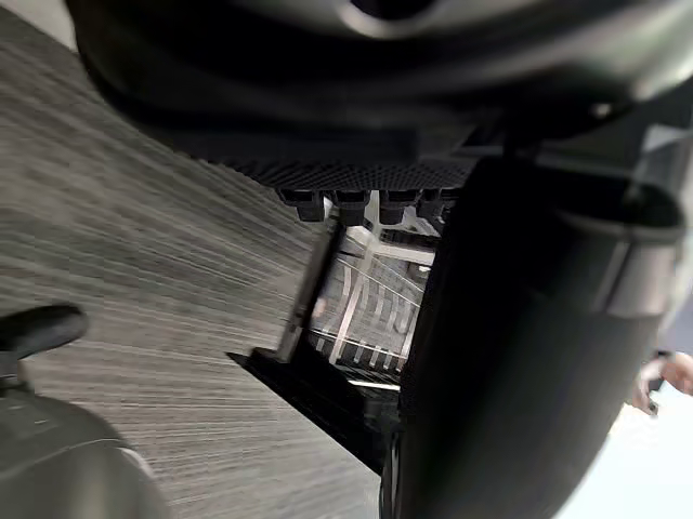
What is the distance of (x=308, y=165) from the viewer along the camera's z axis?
2.63 inches

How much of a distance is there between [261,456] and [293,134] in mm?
1089

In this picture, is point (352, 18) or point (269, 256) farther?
point (269, 256)

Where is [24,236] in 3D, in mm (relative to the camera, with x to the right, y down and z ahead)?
(-523, -62, 488)

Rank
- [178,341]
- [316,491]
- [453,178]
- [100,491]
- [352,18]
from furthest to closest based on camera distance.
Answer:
[316,491] > [178,341] > [100,491] > [453,178] > [352,18]

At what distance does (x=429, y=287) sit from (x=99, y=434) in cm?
25.9

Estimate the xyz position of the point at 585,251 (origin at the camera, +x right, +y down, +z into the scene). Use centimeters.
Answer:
(2.9, -0.3, 4.1)

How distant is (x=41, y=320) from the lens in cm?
50.3

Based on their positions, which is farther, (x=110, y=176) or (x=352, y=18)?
(x=110, y=176)

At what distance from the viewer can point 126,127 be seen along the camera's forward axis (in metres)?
0.56

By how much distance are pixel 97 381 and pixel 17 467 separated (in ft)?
1.83

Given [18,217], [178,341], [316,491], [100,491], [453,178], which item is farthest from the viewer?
[316,491]

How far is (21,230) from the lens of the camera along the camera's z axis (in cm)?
48.4

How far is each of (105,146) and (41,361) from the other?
1.245ft

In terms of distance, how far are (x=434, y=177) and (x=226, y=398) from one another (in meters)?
0.90

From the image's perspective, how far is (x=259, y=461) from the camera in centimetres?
94.1

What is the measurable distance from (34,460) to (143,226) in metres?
0.53

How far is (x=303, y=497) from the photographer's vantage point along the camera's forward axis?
3.694ft

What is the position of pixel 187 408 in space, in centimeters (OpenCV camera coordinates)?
(-40.4, 30.7, 74.5)

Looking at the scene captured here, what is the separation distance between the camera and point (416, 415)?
6.1 centimetres

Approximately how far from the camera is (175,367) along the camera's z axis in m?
0.70

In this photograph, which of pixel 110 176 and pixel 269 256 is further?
pixel 269 256

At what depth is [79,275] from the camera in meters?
0.55
